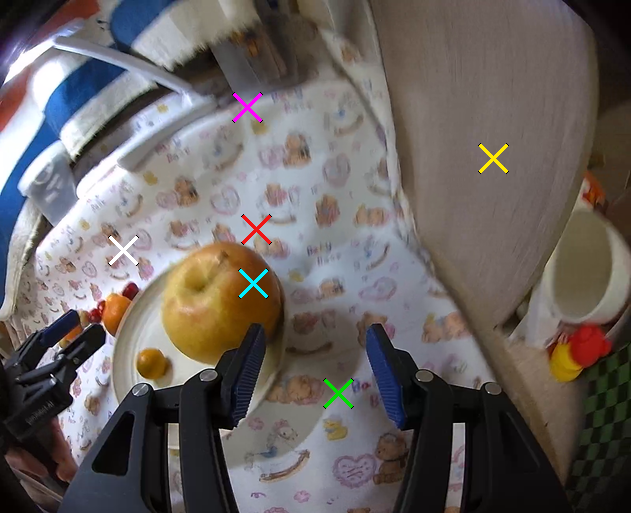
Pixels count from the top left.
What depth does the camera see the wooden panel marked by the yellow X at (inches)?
4.2 inches
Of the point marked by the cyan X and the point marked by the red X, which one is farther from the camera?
the point marked by the red X
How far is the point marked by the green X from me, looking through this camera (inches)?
6.1 inches
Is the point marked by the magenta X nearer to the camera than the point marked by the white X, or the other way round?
the point marked by the magenta X
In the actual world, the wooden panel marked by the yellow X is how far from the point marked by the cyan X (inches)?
6.5 inches
